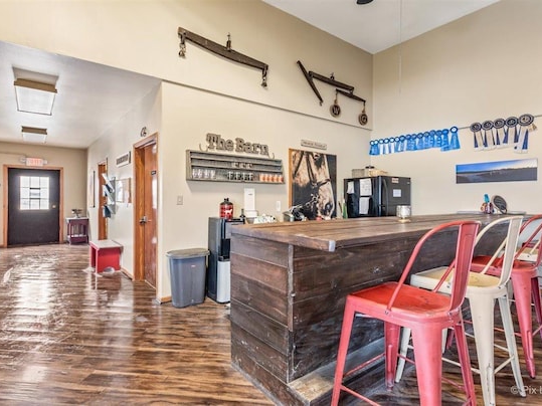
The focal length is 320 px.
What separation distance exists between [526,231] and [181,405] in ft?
14.6

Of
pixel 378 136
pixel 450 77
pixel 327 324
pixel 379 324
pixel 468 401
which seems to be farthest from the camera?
pixel 378 136

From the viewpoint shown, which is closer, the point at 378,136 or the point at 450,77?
the point at 450,77

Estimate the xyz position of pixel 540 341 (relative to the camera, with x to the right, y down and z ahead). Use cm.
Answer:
(218, 112, 249)

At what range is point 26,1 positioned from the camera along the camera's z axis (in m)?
2.85

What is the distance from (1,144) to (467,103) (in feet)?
31.6

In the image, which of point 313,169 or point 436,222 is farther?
point 313,169

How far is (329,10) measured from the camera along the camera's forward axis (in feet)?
14.8

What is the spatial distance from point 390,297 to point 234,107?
3275mm

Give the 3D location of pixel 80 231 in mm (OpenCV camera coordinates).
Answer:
(-4824, 729, 8186)

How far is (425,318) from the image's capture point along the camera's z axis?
1.27 metres

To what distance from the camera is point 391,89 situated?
216 inches

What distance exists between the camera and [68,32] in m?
3.04

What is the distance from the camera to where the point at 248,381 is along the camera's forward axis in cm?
201

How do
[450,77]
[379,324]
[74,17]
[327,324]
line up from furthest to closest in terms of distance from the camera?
[450,77] > [74,17] > [379,324] > [327,324]

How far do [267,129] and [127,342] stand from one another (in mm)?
3044

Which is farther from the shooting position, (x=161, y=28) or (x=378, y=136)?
(x=378, y=136)

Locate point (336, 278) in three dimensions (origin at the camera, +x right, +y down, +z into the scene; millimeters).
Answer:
(383, 443, 1833)

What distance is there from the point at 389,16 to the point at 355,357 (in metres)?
4.70

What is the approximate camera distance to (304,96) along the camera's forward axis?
481 centimetres

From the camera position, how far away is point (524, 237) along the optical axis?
3.94 metres

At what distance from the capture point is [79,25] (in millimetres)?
3084

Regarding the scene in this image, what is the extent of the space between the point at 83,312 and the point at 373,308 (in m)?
3.10
